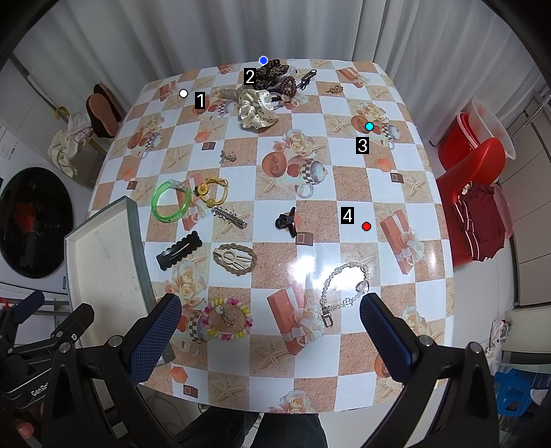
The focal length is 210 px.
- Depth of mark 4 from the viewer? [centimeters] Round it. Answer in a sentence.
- I'd estimate 30cm.
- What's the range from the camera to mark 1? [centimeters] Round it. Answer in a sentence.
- I'd estimate 43cm.
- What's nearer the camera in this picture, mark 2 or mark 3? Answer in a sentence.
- I'd say mark 3.
